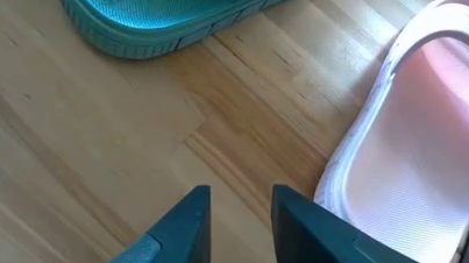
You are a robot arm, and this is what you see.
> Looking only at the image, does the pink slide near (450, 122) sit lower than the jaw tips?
No.
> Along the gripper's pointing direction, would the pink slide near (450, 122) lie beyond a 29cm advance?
no
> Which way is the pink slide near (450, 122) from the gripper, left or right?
I'm going with right.
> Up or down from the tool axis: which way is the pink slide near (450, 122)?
Shift down.
